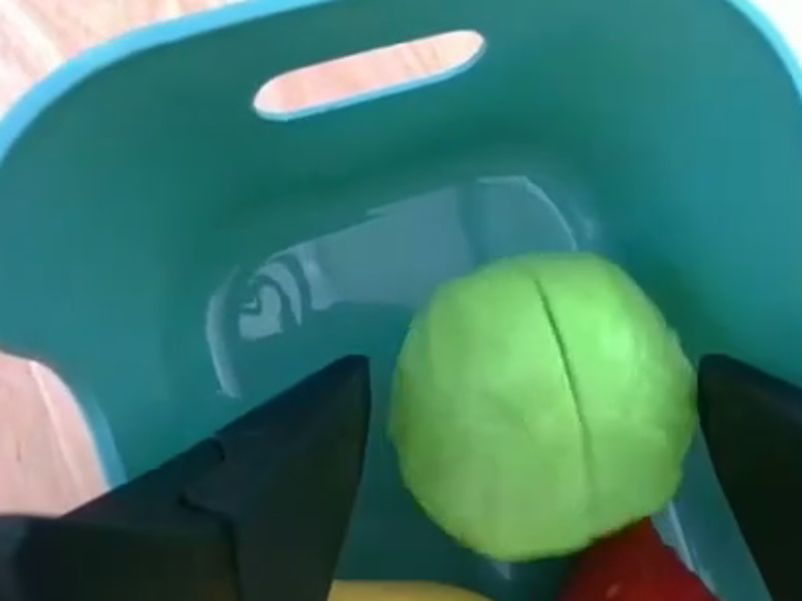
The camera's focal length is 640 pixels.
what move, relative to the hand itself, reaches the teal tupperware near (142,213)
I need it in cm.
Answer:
6.0 cm left / 3.2 cm up / 0.6 cm back
